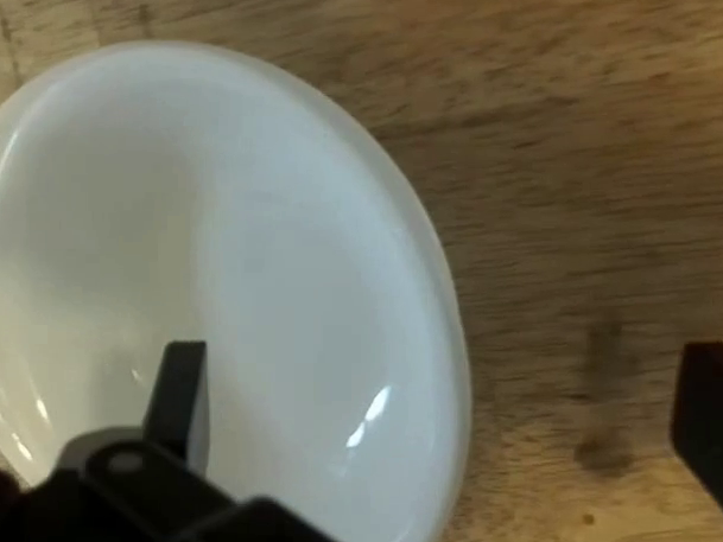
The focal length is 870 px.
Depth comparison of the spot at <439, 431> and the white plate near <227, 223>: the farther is the white plate near <227, 223>.
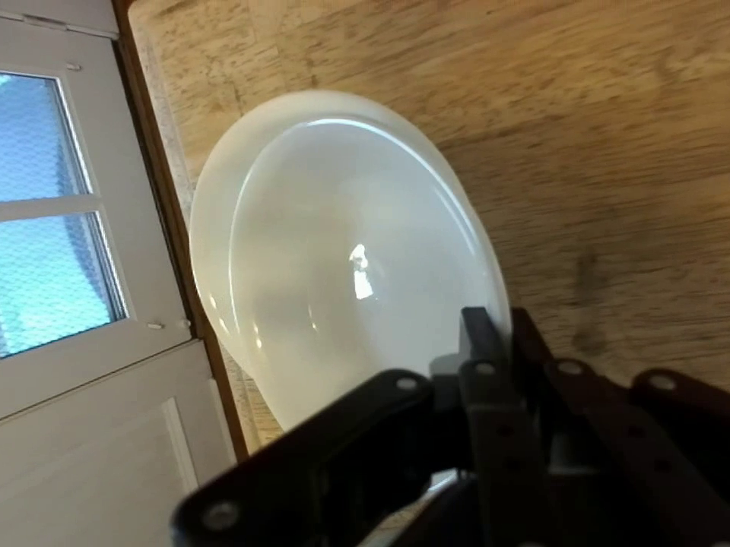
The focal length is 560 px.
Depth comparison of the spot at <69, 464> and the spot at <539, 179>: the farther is the spot at <69, 464>.
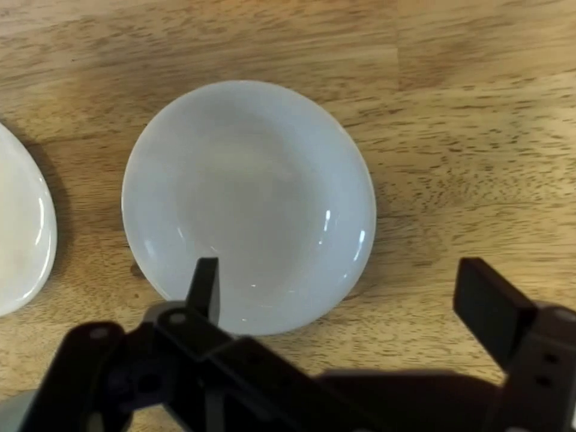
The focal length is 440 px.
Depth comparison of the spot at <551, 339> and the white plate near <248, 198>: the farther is the white plate near <248, 198>.
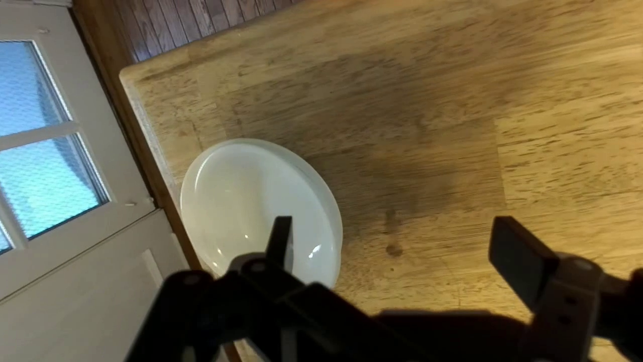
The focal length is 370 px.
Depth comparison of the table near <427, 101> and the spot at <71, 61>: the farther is the spot at <71, 61>.
